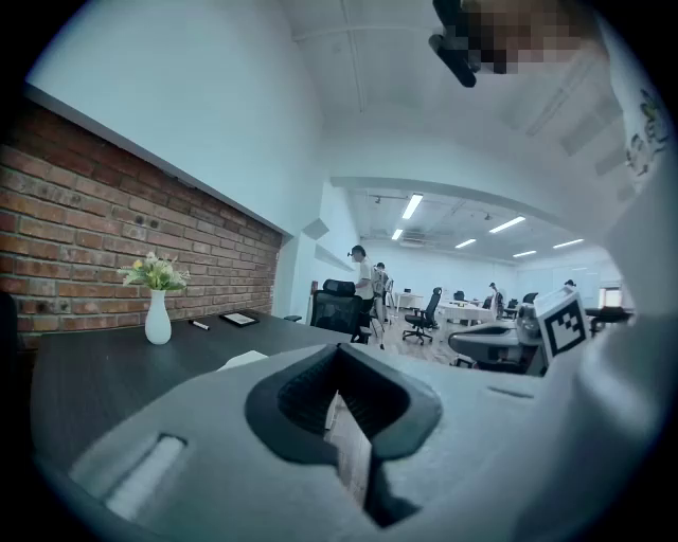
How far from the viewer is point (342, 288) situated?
1.730m

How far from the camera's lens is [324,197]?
153.4 centimetres

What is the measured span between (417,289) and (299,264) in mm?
4585

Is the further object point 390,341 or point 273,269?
point 390,341

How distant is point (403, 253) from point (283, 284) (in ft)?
15.001

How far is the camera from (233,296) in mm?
992

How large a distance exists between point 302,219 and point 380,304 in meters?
1.992

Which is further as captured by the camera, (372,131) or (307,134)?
(372,131)

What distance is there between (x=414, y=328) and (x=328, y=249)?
326.2 centimetres

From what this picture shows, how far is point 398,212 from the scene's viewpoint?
3.916m

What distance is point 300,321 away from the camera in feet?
5.393

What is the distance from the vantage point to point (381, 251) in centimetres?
525.7

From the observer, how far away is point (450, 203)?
3092 millimetres

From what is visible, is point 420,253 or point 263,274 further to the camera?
point 420,253

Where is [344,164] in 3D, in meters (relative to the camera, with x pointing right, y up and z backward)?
(0.076, 1.084, -1.525)

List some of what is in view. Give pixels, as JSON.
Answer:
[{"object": "notebook", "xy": [246, 359]}]

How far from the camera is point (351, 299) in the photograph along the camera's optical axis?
1681 millimetres

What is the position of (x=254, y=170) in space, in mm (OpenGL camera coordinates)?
(-510, 594, -839)
